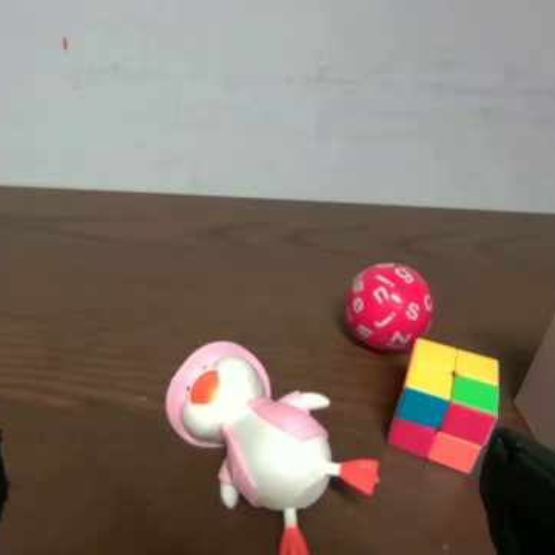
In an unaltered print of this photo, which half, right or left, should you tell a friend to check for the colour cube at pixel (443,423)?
right

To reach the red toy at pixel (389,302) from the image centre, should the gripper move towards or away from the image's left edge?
away from

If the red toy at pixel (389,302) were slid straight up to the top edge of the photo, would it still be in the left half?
no

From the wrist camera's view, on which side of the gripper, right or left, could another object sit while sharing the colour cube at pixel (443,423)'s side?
right

